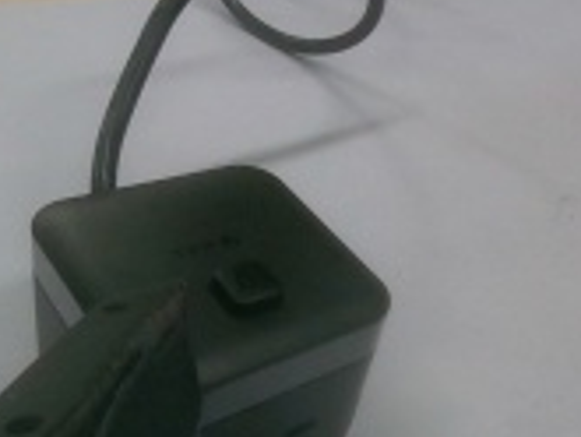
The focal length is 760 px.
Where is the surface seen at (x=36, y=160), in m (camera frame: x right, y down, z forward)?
(-0.085, -0.019, 0.274)

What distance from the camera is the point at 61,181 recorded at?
26.7 cm

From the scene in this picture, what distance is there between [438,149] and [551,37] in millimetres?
184

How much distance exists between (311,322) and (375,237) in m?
0.125

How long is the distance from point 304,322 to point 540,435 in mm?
102

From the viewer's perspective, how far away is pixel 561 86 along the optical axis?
1.346 feet

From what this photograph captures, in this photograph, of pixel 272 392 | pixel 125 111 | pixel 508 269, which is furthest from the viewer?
pixel 508 269

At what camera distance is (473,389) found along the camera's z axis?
0.222m

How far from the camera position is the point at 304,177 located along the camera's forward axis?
0.296m

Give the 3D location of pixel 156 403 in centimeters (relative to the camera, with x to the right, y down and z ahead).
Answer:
(-1.4, 1.9, 8.0)

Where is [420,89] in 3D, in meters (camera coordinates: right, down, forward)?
(0.064, -0.062, 0.372)

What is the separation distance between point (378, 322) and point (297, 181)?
0.454 ft

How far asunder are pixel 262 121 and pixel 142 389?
0.252m

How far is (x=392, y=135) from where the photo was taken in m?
0.332

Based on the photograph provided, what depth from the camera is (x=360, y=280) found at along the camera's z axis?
16.5 cm

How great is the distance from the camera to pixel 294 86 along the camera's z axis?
0.351 meters

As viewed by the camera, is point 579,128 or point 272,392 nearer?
point 272,392

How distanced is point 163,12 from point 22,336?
0.106m

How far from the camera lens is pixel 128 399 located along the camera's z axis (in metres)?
0.074

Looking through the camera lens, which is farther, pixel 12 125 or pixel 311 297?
pixel 12 125

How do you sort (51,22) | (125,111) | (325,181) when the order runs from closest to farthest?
(125,111), (325,181), (51,22)

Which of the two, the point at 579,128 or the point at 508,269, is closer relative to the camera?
the point at 508,269

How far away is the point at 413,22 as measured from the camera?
43.5cm
